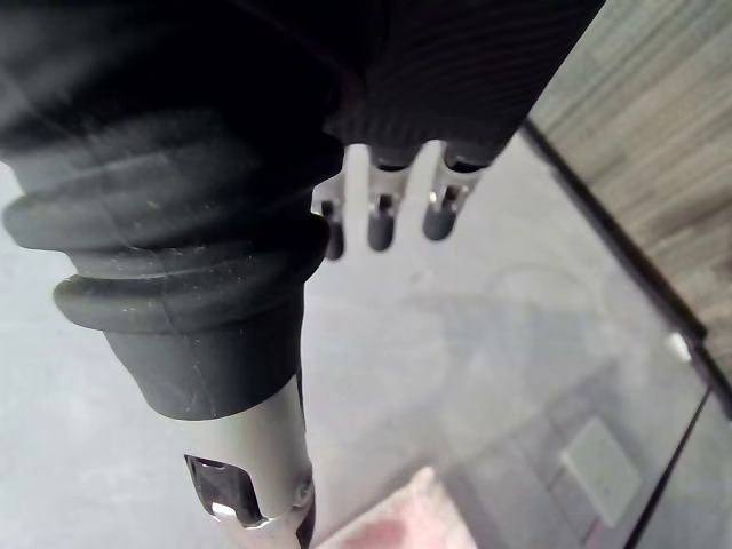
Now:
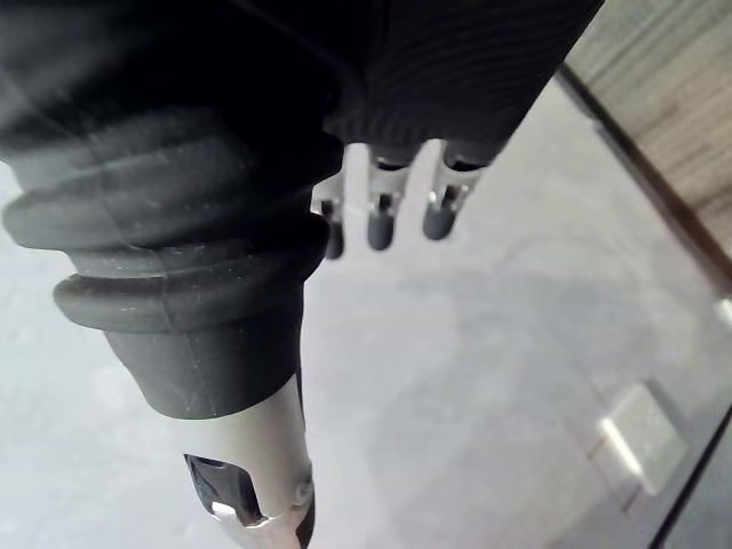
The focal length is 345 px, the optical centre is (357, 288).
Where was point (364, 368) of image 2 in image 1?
[329, 405]
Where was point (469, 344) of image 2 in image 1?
[433, 379]
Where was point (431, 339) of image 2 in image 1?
[396, 374]
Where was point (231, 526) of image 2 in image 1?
on the gripper
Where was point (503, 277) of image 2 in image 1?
[467, 312]
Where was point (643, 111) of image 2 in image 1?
[594, 159]
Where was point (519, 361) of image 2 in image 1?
[481, 395]
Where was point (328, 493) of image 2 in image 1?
hidden
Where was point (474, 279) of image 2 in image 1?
[438, 315]
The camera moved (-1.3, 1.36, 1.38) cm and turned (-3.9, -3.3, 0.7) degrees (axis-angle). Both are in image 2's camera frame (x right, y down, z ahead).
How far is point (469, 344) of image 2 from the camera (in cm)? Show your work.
Match in image 1: (433, 379)
Lens distortion: small
Without the rotation = (433, 379) rotated by (3.9, 3.3, -0.7) degrees = (454, 354)
Disparity in x = 454 - 469 = -15 px
Pixels from centre = 454 - 357 = 97 px
Depth = (focal length × move right - pixels from centre × move ahead) / disparity = (345 × (-1.3) - 97 × 1.38) / (-15) = (-448.5 - 133.86) / (-15) = -582.36 / (-15) = 38.8 cm
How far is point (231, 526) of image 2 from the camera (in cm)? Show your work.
Match in image 1: it moves with the camera, so can't triangulate
Depth ≈ 9.2 cm
